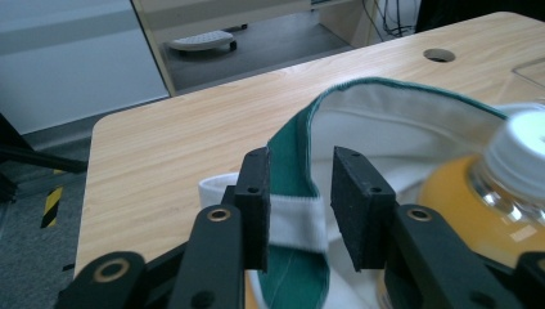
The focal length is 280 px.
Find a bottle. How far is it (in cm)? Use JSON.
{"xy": [483, 189], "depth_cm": 10.9}
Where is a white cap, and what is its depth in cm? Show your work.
Location: (516, 151)
Opposite edges: (514, 115), (514, 192)
Size in the image = 192 - 115 = 77 px
True size ≈ 2.8 cm
Depth = focal length * true size / size in the image = 280 * 2.8 / 77 = 10.2 cm
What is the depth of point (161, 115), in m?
0.402
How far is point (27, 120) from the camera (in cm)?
125.0
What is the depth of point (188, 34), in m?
1.297
